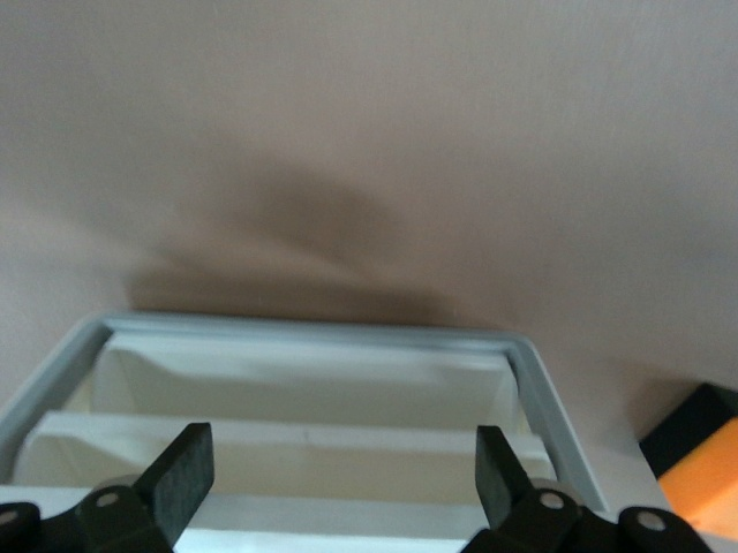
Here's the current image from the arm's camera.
From where this photo was taken, how far away is the point at <49, 52>?
Answer:
Somewhere near 210 millimeters.
The white drawer strips near <300, 445> — depth?
Answer:
217 millimeters.
In three-dimensional space, how far apart are the white drawer strips near <300, 445> and the point at <705, 297>?
Answer:
My estimate is 254 millimeters.
What's the range from the camera to the point at <702, 400>?
Answer:
About 308 millimeters from the camera.
